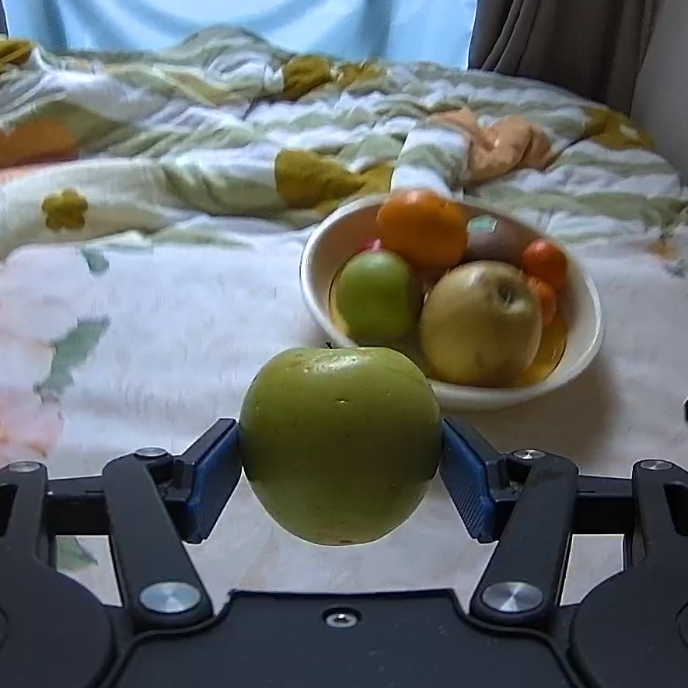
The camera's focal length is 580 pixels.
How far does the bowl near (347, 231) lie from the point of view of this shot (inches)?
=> 15.5
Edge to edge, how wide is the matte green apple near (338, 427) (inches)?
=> 1.8
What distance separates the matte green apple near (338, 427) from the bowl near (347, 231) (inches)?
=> 11.1
